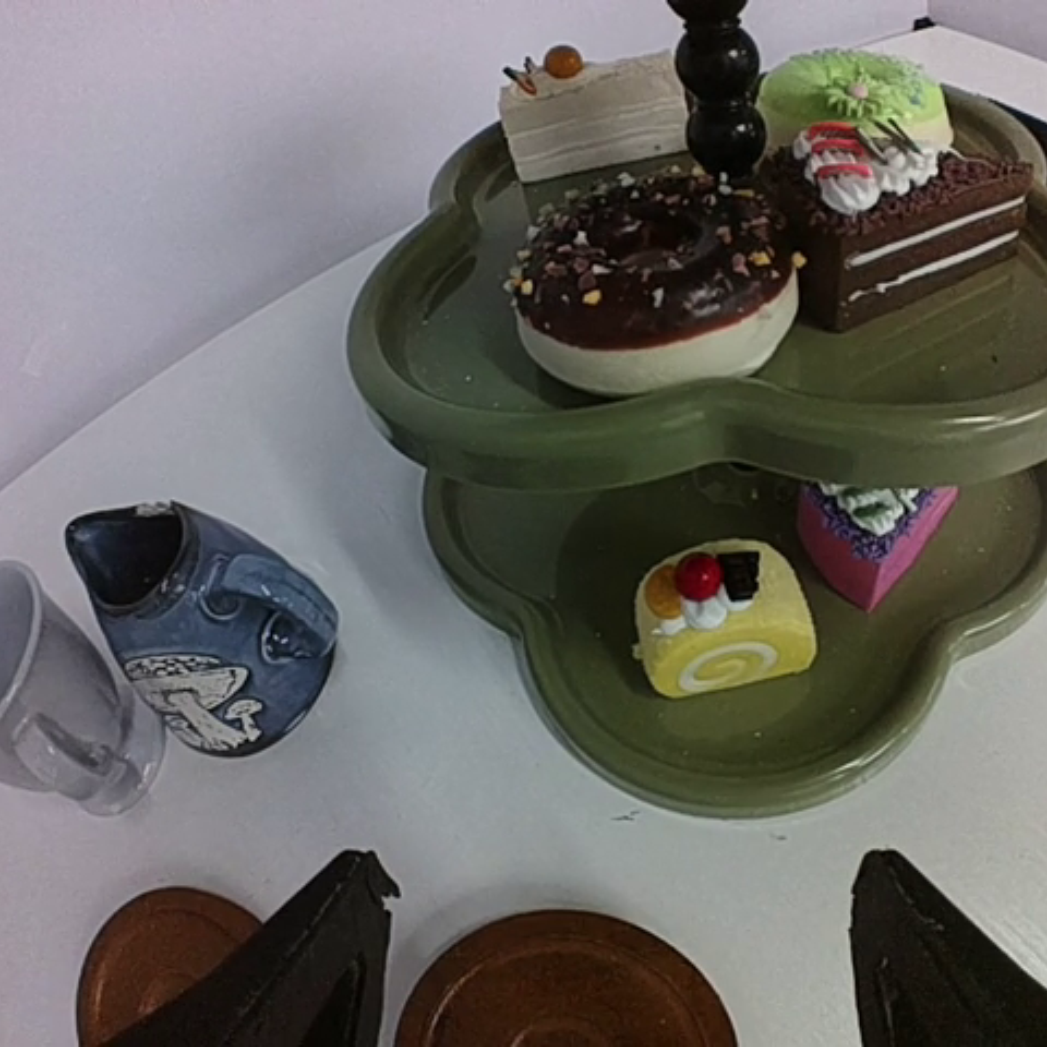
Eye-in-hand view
- the chocolate doughnut at x=648, y=284 width estimate: 2.5 in
- nearer the camera, the brown saucer at x=537, y=980 or the chocolate doughnut at x=648, y=284: the chocolate doughnut
